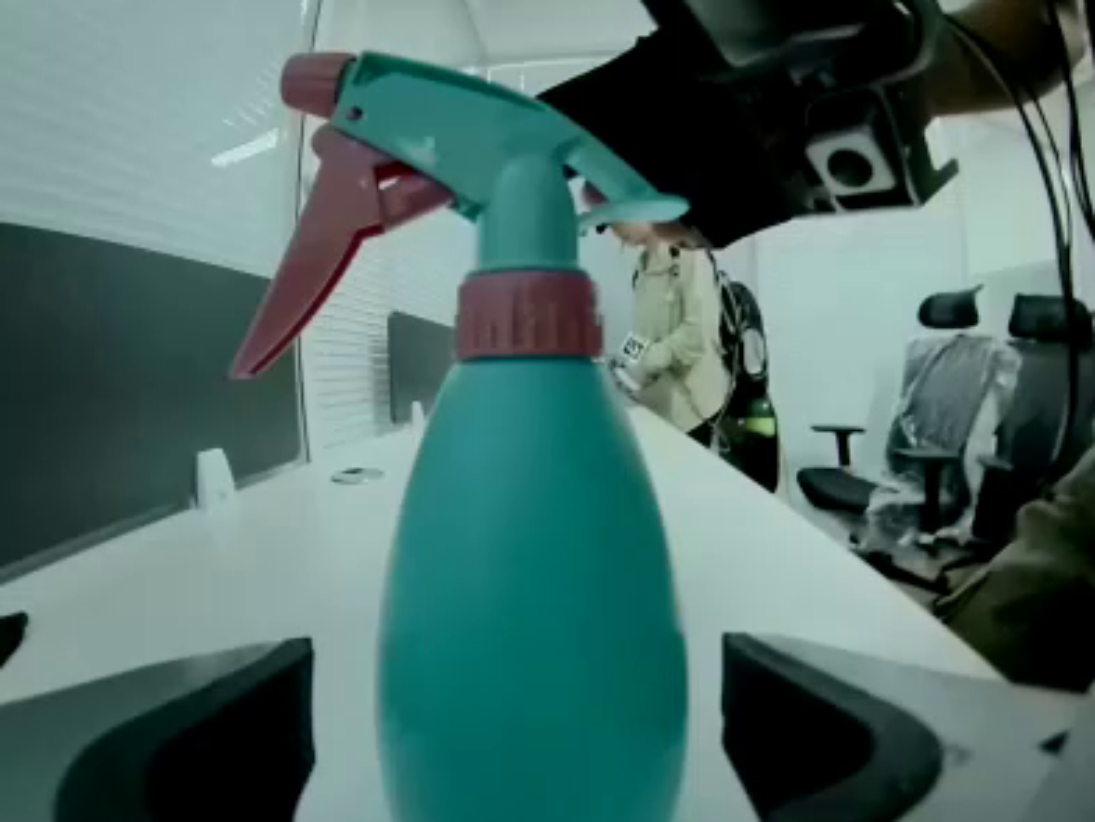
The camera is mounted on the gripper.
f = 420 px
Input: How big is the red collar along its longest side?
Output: Approximately 3.1 cm
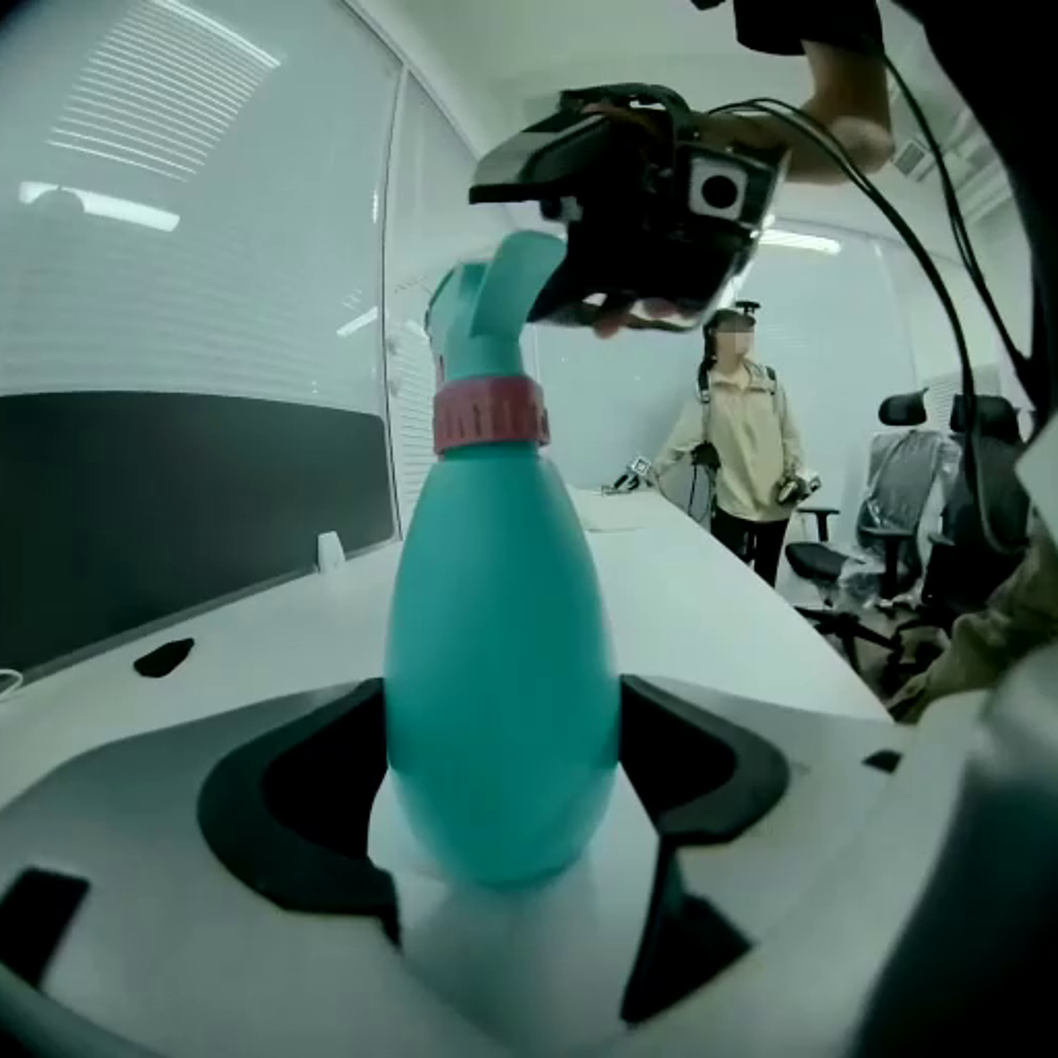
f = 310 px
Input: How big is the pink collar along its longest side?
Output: Approximately 2.6 cm
